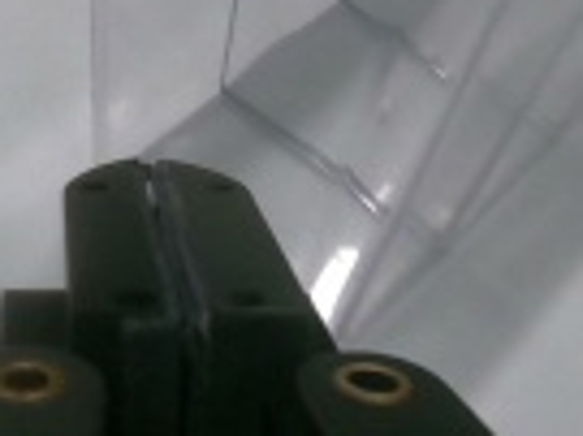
The image puts the point at column 330, row 412 at a depth of 78 millimeters.
Seen from the camera, the point at column 248, row 412 lies at a depth of 89 millimeters.
The image puts the point at column 490, row 157 at a depth of 202 millimeters.
The point at column 490, row 157 and the point at column 330, row 412 are 131 millimeters apart.
Seen from the camera, the point at column 399, row 312 lies at a depth of 184 millimeters.
Looking through the camera, the point at column 382, row 256 is about 191 millimeters away.
The point at column 243, row 412 appears at a camera distance of 89 millimeters.
The camera's distance to the point at column 481, row 407 comes out to 175 millimeters.
